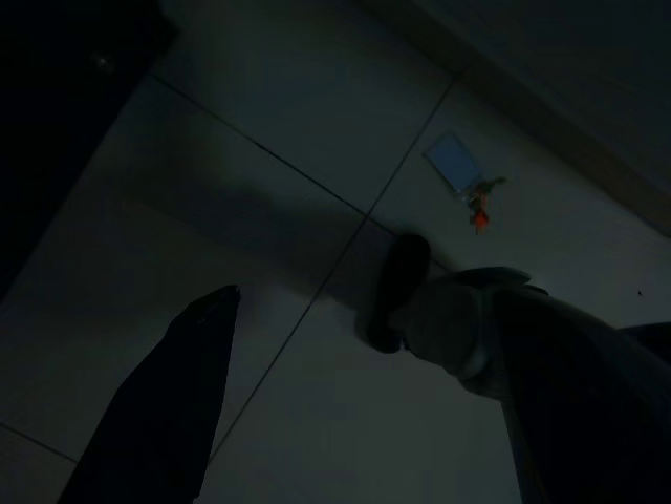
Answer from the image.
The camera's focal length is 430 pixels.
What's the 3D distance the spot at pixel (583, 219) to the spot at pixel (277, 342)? Approximately 518 millimetres.
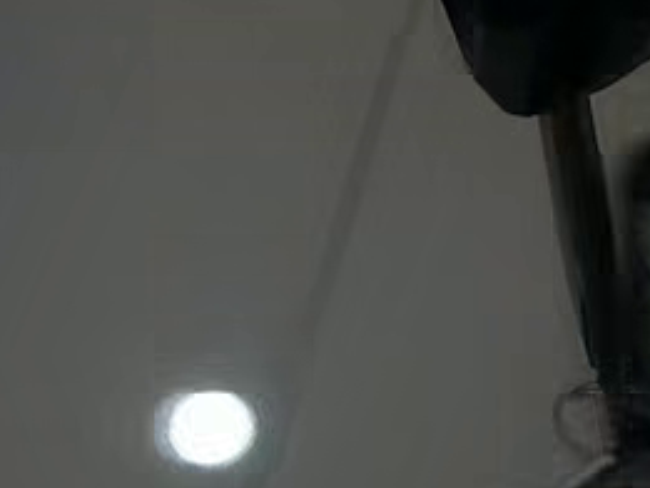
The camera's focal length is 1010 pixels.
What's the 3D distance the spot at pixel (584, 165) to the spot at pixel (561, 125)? Approximately 7 millimetres.
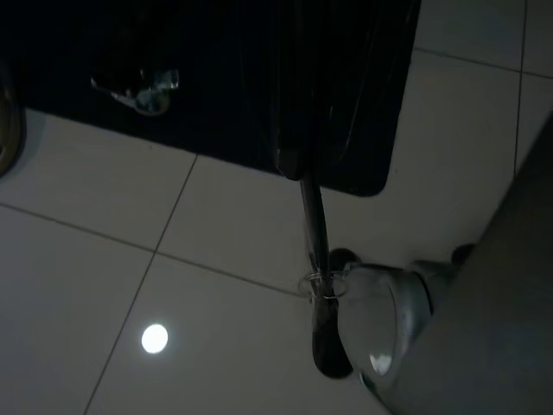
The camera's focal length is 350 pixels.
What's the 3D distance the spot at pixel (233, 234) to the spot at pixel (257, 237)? Approximately 42 millimetres.
